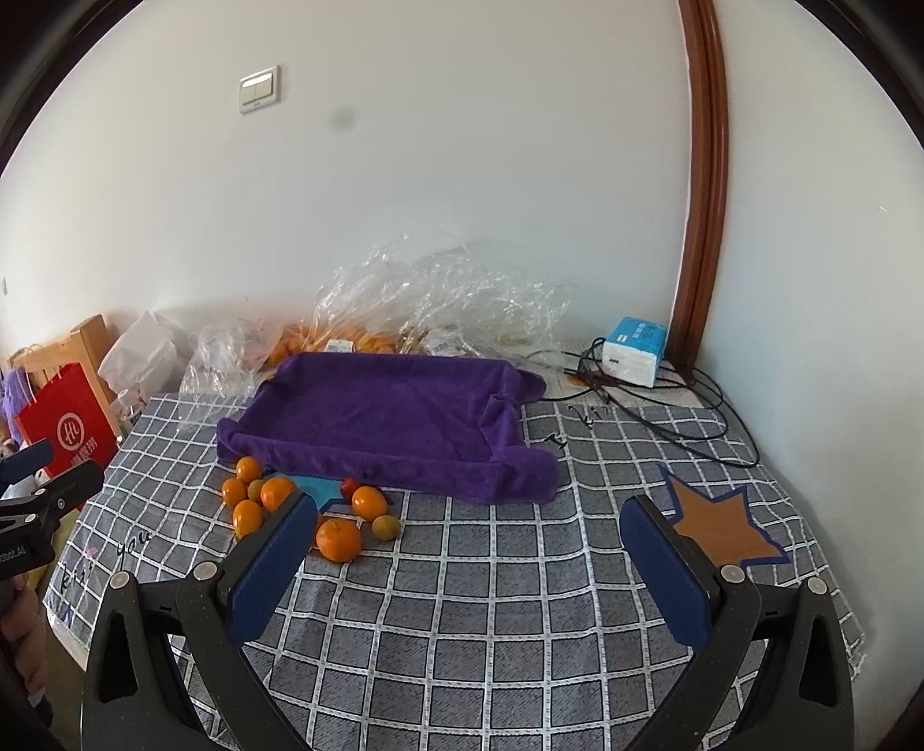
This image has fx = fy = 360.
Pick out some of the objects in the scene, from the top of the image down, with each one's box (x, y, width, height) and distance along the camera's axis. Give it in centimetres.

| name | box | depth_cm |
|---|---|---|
| clear plastic bag | [274, 248, 294, 117] | 55.9 |
| blue white tissue pack | [601, 317, 66, 71] | 49.0 |
| clear plastic bag | [180, 318, 102, 79] | 48.7 |
| black cable | [542, 337, 218, 132] | 50.8 |
| purple towel | [218, 353, 340, 151] | 42.2 |
| orange fruit | [236, 456, 27, 29] | 33.2 |
| orange star cutout | [662, 469, 127, 98] | 28.1 |
| orange fruit | [260, 477, 37, 35] | 30.1 |
| orange fruit | [221, 478, 26, 30] | 30.9 |
| orange fruit | [351, 485, 37, 37] | 30.9 |
| orange fruit | [233, 500, 30, 39] | 28.3 |
| orange fruit | [371, 514, 29, 27] | 29.7 |
| orange fruit | [316, 518, 46, 45] | 26.9 |

